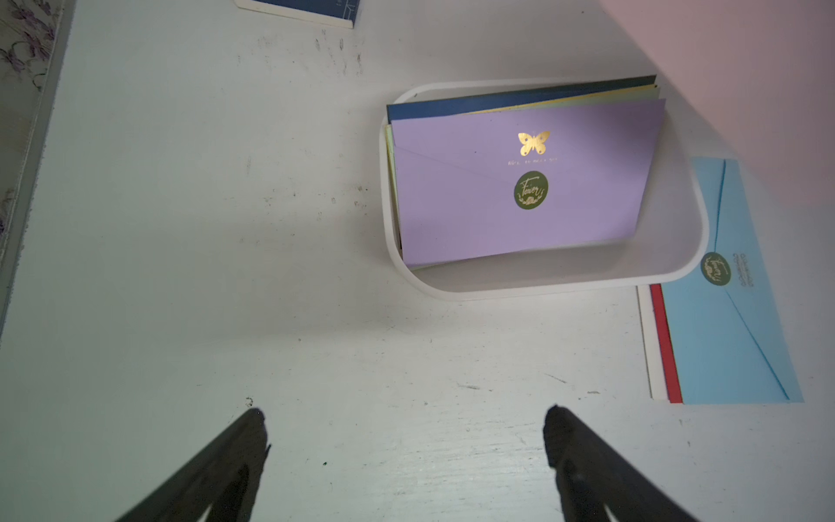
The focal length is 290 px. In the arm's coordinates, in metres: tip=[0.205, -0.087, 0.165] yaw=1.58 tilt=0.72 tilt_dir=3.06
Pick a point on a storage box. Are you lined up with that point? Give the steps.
Storage box: at (542, 289)
Spot straight below the gripper: (399, 370)
Error right in the picture ≈ 0.110 m
Error up in the picture ≈ 0.058 m
Picture right, in the arm's axes = (cos(yaw), sin(yaw)) = (cos(1.58), sin(1.58)) = (-0.009, 1.000)
Picture up, in the arm's axes = (-sin(yaw), cos(yaw)) = (-1.000, -0.009)
Move = error right × picture right + error up × picture up = 0.110 × (-0.009, 1.000) + 0.058 × (-1.000, -0.009) = (-0.059, 0.109) m
Goal = tip + move = (0.205, -0.087) + (-0.059, 0.109) = (0.146, 0.022) m
Distance to move = √((-0.059)² + 0.109²) = 0.124 m
Lined up (within 0.02 m)? 0.124 ≥ 0.02, so no
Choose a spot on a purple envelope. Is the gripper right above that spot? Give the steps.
Purple envelope: at (496, 216)
Spot straight below the gripper: (399, 370)
Error right in the picture ≈ 0.077 m
Error up in the picture ≈ 0.114 m
Picture right, in the arm's axes = (cos(yaw), sin(yaw)) = (cos(1.58), sin(1.58)) = (-0.009, 1.000)
Picture up, in the arm's axes = (-sin(yaw), cos(yaw)) = (-1.000, -0.009)
Move = error right × picture right + error up × picture up = 0.077 × (-0.009, 1.000) + 0.114 × (-1.000, -0.009) = (-0.115, 0.076) m
Goal = tip + move = (0.205, -0.087) + (-0.115, 0.076) = (0.090, -0.011) m
Distance to move = √((-0.115)² + 0.076²) = 0.138 m
Lined up (within 0.02 m)? 0.138 ≥ 0.02, so no
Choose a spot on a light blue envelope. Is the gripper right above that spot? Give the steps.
Light blue envelope: at (732, 333)
Spot straight below the gripper: (399, 370)
Error right in the picture ≈ 0.304 m
Error up in the picture ≈ 0.025 m
Picture right, in the arm's axes = (cos(yaw), sin(yaw)) = (cos(1.58), sin(1.58)) = (-0.009, 1.000)
Picture up, in the arm's axes = (-sin(yaw), cos(yaw)) = (-1.000, -0.009)
Move = error right × picture right + error up × picture up = 0.304 × (-0.009, 1.000) + 0.025 × (-1.000, -0.009) = (-0.028, 0.304) m
Goal = tip + move = (0.205, -0.087) + (-0.028, 0.304) = (0.177, 0.217) m
Distance to move = √((-0.028)² + 0.304²) = 0.305 m
Lined up (within 0.02 m)? 0.305 ≥ 0.02, so no
